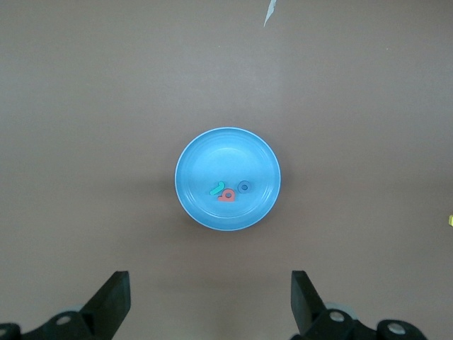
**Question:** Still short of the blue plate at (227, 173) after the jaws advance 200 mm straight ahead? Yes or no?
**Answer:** yes

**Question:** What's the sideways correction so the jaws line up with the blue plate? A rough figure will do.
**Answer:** right 7 mm

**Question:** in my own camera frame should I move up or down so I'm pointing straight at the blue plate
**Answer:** up

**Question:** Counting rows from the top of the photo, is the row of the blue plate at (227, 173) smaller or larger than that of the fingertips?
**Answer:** smaller

